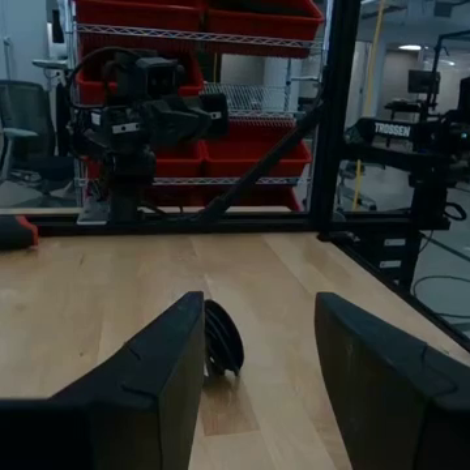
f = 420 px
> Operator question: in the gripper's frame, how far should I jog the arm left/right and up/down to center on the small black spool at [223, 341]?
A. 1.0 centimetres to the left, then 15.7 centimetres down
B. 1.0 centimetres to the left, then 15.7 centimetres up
A
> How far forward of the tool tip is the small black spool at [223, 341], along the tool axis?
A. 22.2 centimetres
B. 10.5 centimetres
A
